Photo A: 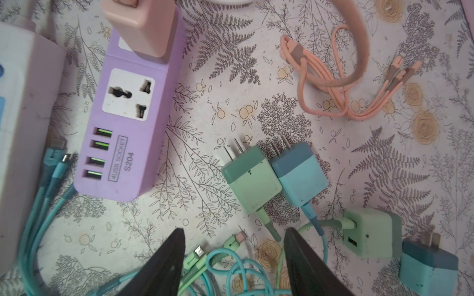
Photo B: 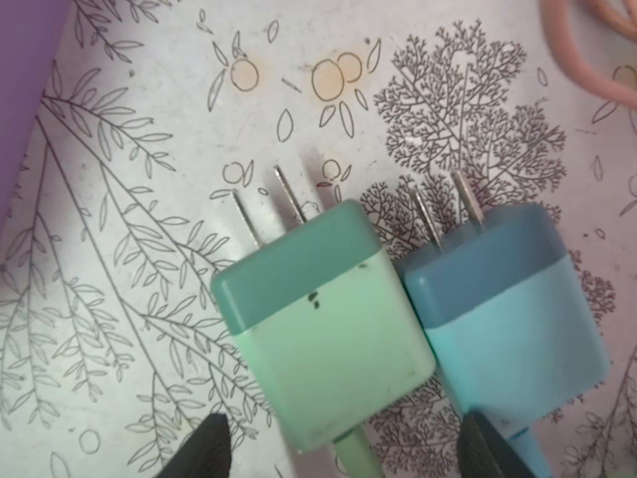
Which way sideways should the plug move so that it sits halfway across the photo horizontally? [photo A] left
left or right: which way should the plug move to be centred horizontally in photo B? left
